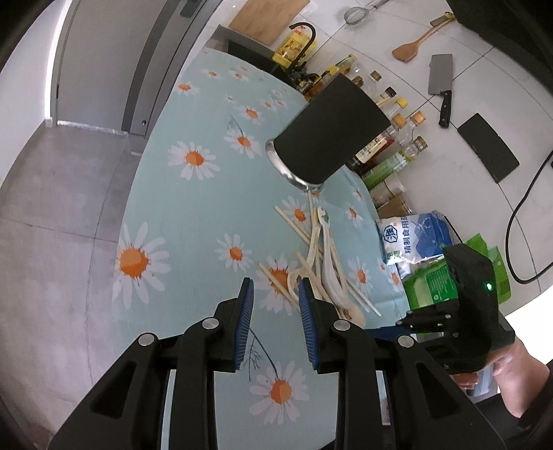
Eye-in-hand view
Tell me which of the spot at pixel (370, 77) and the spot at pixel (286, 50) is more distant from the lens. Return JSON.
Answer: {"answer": "spot at pixel (286, 50)"}
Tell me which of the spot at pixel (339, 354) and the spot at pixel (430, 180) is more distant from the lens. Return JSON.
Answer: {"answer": "spot at pixel (430, 180)"}
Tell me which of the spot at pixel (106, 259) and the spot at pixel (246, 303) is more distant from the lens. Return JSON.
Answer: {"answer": "spot at pixel (106, 259)"}
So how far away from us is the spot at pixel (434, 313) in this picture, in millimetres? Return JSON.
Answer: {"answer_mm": 193}
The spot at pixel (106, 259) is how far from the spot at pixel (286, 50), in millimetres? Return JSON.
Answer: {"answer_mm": 1359}
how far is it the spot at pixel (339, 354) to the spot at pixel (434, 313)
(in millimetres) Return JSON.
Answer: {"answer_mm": 218}
